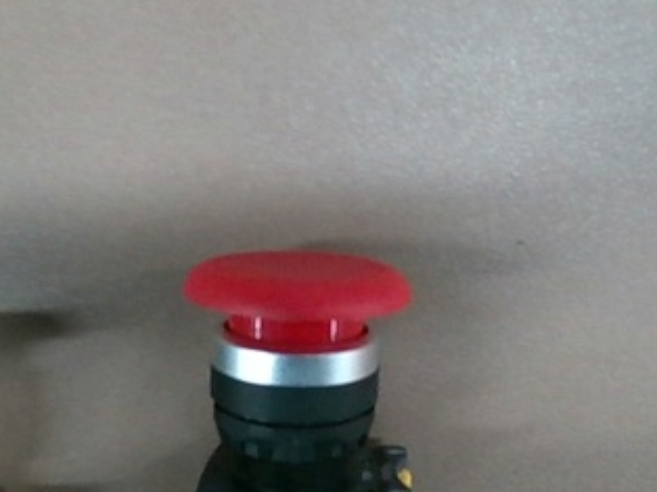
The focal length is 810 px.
**Looking at this photo, what's the depth of the spot at pixel 344,143?**
16.2 centimeters

**What's the range from the camera to the small red-capped push button near 289,453?**
13.3 centimeters

**distance camera the spot at pixel 252,463**
13.5 centimeters

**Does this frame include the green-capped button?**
no

